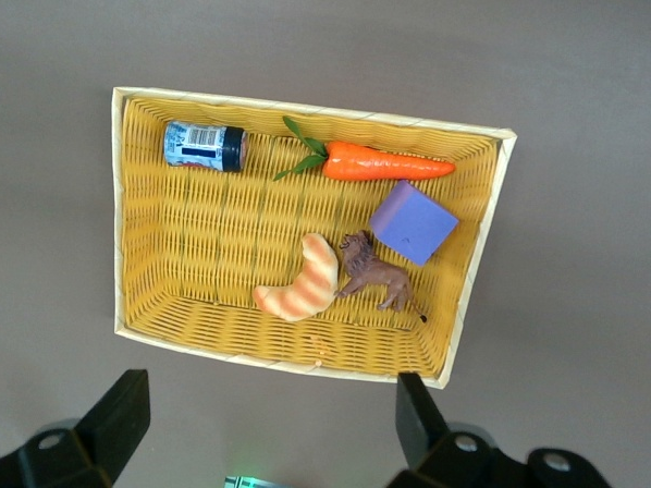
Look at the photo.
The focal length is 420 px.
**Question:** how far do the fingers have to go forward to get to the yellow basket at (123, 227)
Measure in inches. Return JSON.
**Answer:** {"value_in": 11.4}

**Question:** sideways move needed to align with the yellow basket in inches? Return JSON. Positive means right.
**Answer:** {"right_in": -7.1}

